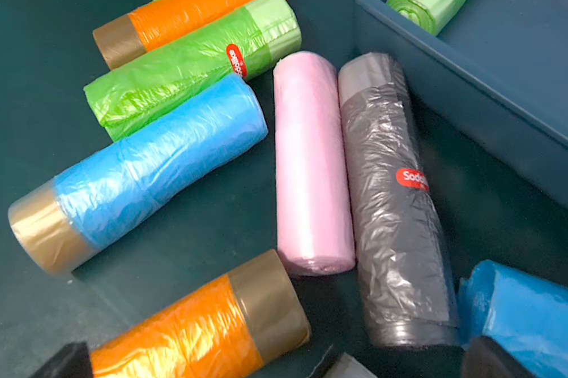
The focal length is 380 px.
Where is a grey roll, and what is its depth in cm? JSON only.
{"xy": [406, 279], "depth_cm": 17.9}
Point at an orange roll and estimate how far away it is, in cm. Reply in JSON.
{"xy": [195, 6], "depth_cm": 28.7}
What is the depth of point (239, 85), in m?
0.243
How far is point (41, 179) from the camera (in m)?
0.276
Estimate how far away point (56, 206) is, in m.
0.211
